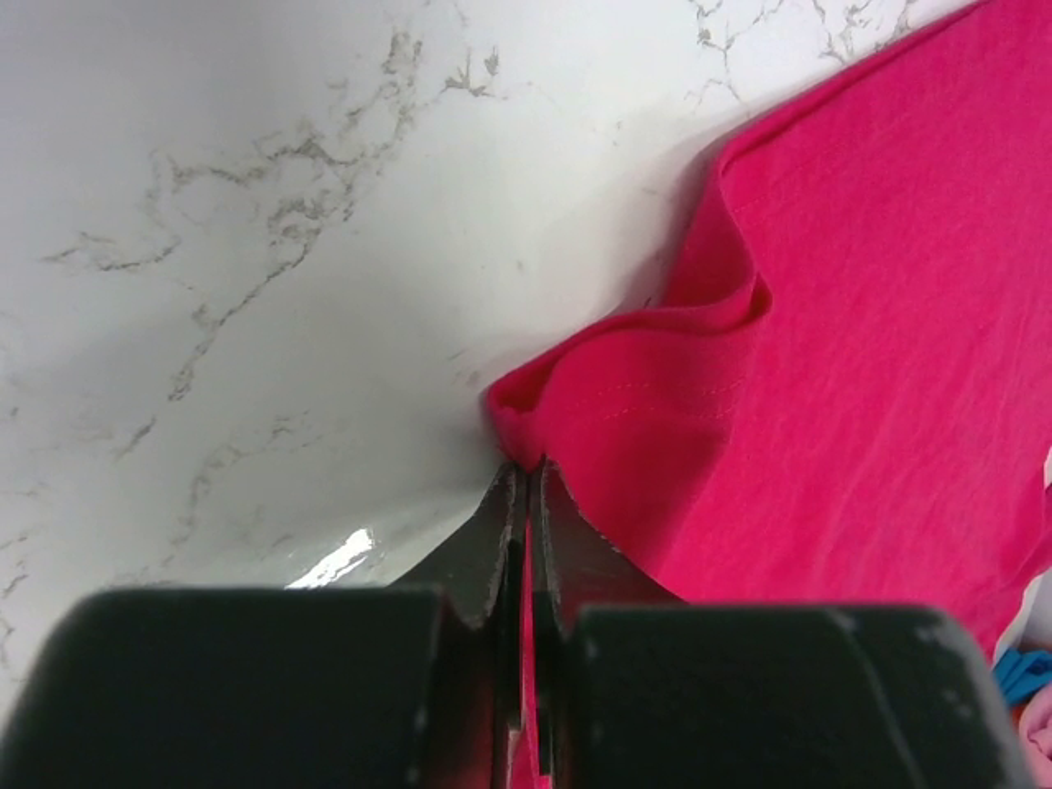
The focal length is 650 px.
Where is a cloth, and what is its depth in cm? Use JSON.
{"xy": [1021, 673], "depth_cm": 73.2}
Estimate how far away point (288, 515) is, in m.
0.123
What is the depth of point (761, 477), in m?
0.227
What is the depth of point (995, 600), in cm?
53.6
